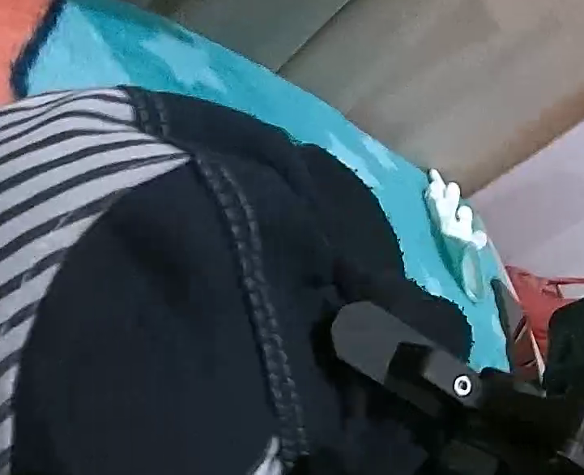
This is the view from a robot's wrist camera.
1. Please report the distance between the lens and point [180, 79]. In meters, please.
It's roughly 0.274m from the lens.
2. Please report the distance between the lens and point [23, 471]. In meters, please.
It's roughly 0.078m from the lens.
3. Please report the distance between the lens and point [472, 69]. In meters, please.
It's roughly 0.467m from the lens.
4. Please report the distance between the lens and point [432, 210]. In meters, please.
It's roughly 0.492m from the lens.
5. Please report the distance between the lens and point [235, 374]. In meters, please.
It's roughly 0.110m from the lens.
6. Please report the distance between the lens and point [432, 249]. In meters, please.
It's roughly 0.438m from the lens.
